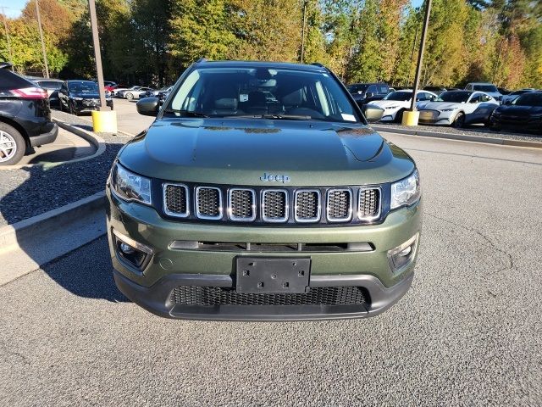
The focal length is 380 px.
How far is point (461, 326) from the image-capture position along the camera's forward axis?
8.62ft

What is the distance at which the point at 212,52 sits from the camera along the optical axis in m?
36.6

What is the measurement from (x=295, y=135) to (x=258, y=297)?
42.8 inches

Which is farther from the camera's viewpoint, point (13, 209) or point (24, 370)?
point (13, 209)

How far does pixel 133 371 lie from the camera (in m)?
2.14

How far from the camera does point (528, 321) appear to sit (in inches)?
106

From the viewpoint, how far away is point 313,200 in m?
2.00

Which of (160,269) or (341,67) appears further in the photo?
(341,67)

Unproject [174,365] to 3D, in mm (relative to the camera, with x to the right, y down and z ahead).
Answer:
(-553, 929, 2201)

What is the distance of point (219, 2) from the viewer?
36.3 m

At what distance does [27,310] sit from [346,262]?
2.22 m

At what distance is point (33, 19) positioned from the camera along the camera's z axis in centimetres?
5709

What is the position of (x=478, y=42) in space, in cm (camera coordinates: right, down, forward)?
(2700, -2084, 4966)

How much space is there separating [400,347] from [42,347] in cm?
219

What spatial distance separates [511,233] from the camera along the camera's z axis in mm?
4352

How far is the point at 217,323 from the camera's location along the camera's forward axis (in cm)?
259

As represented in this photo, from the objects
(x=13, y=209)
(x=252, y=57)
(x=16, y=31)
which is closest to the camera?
(x=13, y=209)

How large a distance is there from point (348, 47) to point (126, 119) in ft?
105

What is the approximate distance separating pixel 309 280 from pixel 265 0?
3588 cm

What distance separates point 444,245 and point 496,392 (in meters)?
2.09

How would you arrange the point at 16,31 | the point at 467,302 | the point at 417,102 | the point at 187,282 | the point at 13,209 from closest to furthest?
the point at 187,282 < the point at 467,302 < the point at 13,209 < the point at 417,102 < the point at 16,31

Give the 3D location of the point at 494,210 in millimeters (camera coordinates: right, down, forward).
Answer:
(3039, 98, 5207)

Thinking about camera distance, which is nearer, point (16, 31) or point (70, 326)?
point (70, 326)
